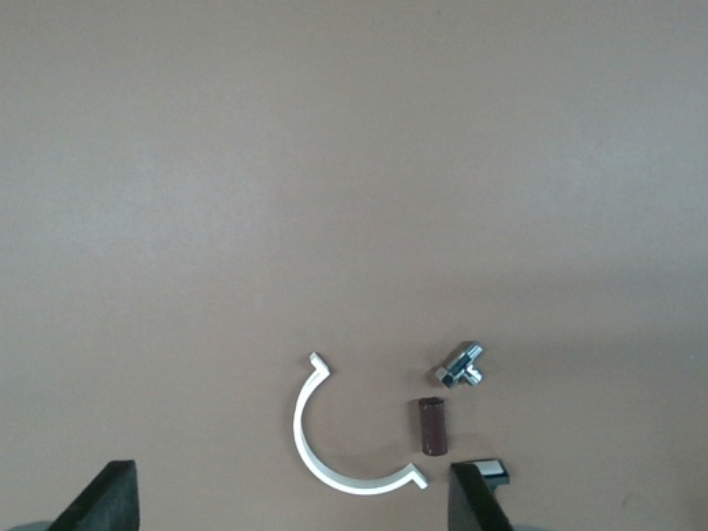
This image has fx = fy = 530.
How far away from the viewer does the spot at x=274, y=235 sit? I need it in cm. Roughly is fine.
60
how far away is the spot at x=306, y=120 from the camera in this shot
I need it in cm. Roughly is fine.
60
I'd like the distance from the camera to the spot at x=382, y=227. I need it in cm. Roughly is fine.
60
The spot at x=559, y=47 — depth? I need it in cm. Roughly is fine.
60
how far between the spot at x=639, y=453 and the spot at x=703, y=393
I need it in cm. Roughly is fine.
10
